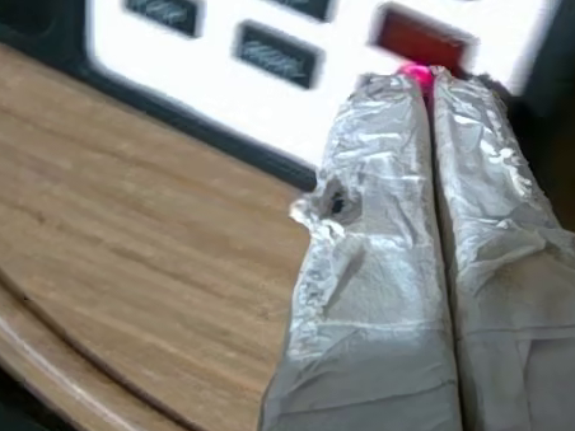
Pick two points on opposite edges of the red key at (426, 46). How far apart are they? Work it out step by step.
True span: about 1.3 cm
Edges: (380, 23), (463, 64)
Span in pixels = sqrt((463 - 380)^2 + (64 - 23)^2) = 93 px
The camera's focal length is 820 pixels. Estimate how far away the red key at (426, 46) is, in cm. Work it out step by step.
Depth = focal length * true span / span in pixels = 820 * 1.3 / 93 = 11.5 cm
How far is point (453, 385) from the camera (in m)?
0.074
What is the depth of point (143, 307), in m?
0.200
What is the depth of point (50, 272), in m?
0.207
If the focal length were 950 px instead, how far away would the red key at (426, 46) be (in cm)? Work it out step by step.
Depth = focal length * true span / span in pixels = 950 * 1.3 / 93 = 13.3 cm
